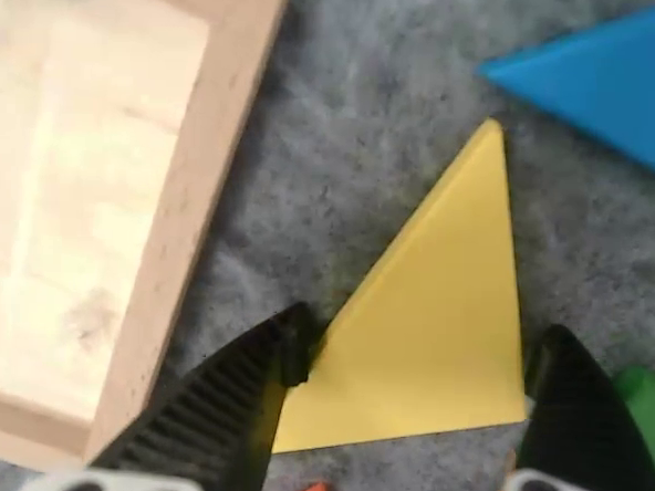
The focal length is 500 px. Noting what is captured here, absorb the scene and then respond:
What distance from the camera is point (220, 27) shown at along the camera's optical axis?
7.78 inches

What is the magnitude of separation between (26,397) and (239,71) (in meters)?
0.229

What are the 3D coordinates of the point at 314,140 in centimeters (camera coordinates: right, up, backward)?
(-0.6, 4.9, -23.2)

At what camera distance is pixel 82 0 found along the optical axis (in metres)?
0.206

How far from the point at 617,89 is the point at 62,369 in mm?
304

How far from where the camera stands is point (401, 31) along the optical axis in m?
0.211

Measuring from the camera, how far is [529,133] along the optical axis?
0.742 feet

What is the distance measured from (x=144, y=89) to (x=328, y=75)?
0.081 meters

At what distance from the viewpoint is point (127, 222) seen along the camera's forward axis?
24.6cm

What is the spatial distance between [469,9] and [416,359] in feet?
0.541

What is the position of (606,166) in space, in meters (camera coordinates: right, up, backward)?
(0.127, 0.036, -0.230)

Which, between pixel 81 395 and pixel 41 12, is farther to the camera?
pixel 81 395

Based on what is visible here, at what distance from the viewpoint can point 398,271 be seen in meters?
0.240

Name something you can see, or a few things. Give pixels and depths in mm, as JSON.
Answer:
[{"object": "nubbly grey carpet", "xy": [342, 122], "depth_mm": 228}, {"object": "square wooden tray", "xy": [215, 165], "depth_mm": 220}, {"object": "smooth yellow triangle", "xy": [439, 298], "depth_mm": 244}]

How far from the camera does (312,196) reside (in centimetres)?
24.4

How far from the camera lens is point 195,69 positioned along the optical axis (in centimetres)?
21.5

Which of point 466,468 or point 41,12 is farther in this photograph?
point 466,468
